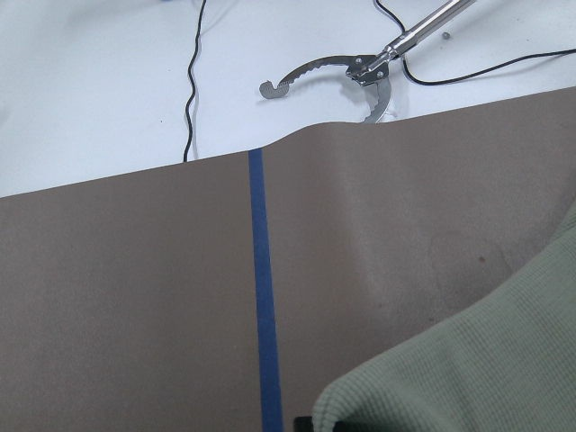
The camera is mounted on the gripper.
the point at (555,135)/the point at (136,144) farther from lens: The point at (136,144).
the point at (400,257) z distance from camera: 0.237 m.
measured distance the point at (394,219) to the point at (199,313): 0.128 m.
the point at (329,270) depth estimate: 0.241 m.
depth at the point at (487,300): 0.213 m.
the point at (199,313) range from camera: 0.240 m.
